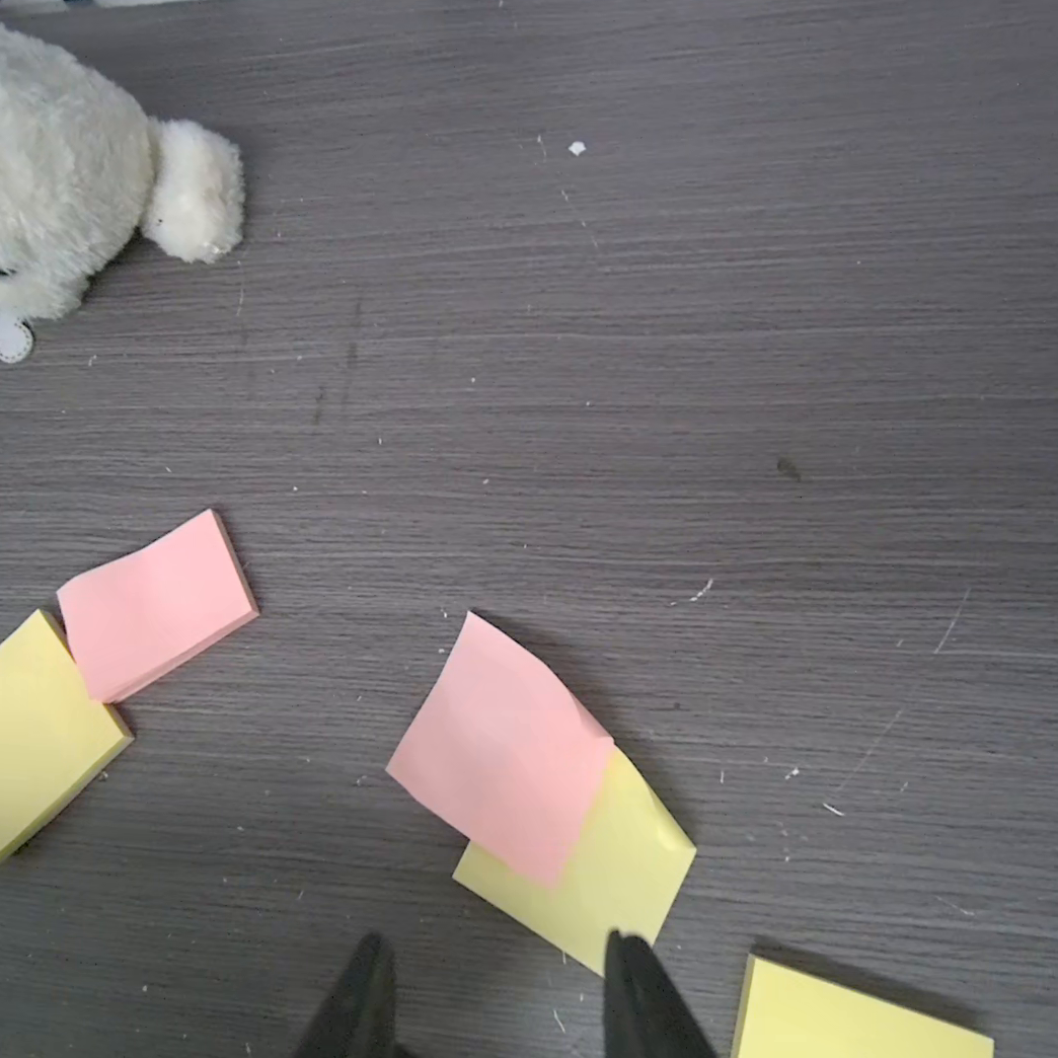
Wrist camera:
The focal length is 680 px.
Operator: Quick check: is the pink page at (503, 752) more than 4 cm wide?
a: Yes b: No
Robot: a
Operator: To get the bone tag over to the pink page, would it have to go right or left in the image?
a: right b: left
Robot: a
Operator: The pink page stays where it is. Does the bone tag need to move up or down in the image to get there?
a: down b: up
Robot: a
